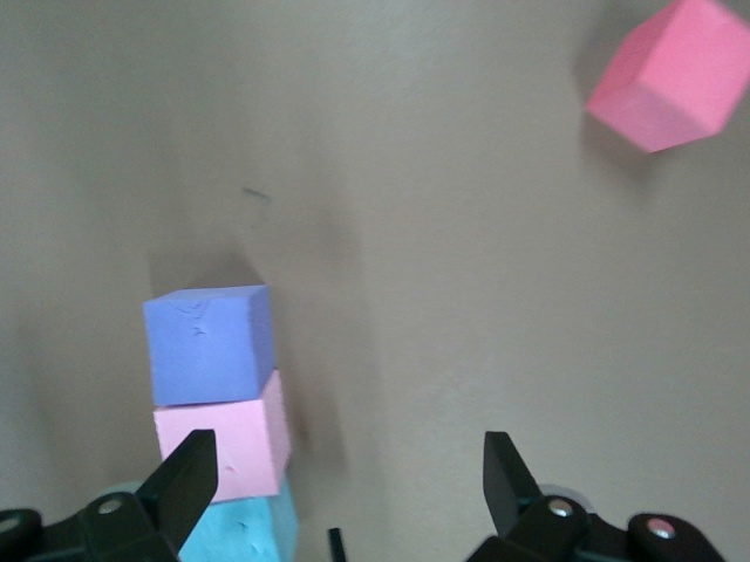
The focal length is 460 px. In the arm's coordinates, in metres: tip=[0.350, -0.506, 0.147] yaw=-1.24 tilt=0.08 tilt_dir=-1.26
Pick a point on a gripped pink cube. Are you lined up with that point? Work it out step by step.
Gripped pink cube: at (673, 84)
Spot straight below the gripper: (345, 354)
Offset right in the picture ≈ 0.191 m
Offset up in the picture ≈ 0.165 m
Picture right, in the arm's axes = (cos(yaw), sin(yaw)) = (cos(-1.24), sin(-1.24)) = (0.325, -0.946)
Picture up, in the arm's axes = (-sin(yaw), cos(yaw)) = (0.946, 0.325)
Move = offset right × picture right + offset up × picture up = 0.191 × (0.325, -0.946) + 0.165 × (0.946, 0.325) = (0.218, -0.127) m
Target = tip + move = (0.350, -0.506) + (0.218, -0.127) = (0.568, -0.633) m
Length of the move = √(0.218² + (-0.127)²) = 0.252 m
Lined up (within 0.02 m)? 0.252 ≥ 0.02, so no
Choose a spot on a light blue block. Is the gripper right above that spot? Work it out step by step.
Light blue block: at (253, 529)
Spot straight below the gripper: (345, 354)
Offset right in the picture ≈ -0.055 m
Offset up in the picture ≈ -0.085 m
Picture right, in the arm's axes = (cos(yaw), sin(yaw)) = (cos(-1.24), sin(-1.24)) = (0.325, -0.946)
Picture up, in the arm's axes = (-sin(yaw), cos(yaw)) = (0.946, 0.325)
Move = offset right × picture right + offset up × picture up = -0.055 × (0.325, -0.946) + (-0.085) × (0.946, 0.325) = (-0.098, 0.024) m
Target = tip + move = (0.350, -0.506) + (-0.098, 0.024) = (0.252, -0.482) m
Length of the move = √((-0.098)² + 0.024²) = 0.101 m
Lined up (within 0.02 m)? 0.101 ≥ 0.02, so no
